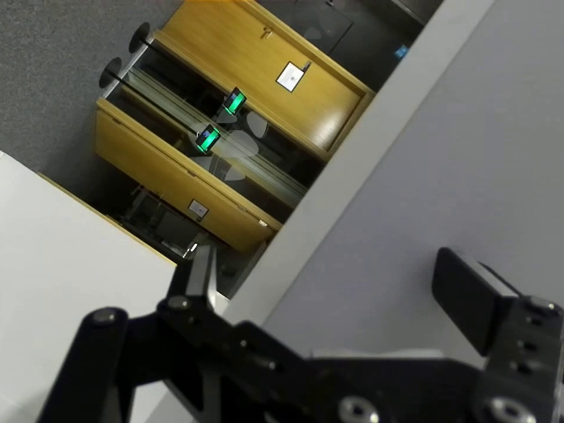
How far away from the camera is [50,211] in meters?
1.203

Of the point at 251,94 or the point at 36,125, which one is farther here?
the point at 251,94

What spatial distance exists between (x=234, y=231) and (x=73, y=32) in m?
3.083

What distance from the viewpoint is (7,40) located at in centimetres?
233.1

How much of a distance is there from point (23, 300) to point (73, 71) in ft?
9.339

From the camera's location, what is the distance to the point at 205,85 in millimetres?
4863

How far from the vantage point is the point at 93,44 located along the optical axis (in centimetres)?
339.4

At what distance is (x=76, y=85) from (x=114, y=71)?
2.288 ft

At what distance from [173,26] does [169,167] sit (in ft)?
5.390

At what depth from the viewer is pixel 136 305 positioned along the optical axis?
124.1 cm

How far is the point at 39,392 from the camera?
3.739ft

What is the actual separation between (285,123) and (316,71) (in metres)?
0.778

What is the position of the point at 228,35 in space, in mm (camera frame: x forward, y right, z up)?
(4770, -648, 2106)

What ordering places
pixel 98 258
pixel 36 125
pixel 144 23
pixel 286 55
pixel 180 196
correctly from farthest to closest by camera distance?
pixel 180 196
pixel 286 55
pixel 144 23
pixel 36 125
pixel 98 258

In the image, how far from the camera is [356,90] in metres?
5.077

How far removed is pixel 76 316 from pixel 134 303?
17.8 cm

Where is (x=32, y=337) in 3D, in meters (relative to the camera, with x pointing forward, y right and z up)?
(1.151, -0.753, -0.381)

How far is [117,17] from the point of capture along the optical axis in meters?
3.501

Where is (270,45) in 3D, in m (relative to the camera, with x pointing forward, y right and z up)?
(4.888, -0.147, 2.015)

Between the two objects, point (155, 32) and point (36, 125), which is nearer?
point (36, 125)

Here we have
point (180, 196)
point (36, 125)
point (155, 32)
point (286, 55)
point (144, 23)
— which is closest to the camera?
point (36, 125)

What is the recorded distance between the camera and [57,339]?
1.168 metres

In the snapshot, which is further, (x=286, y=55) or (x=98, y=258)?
(x=286, y=55)
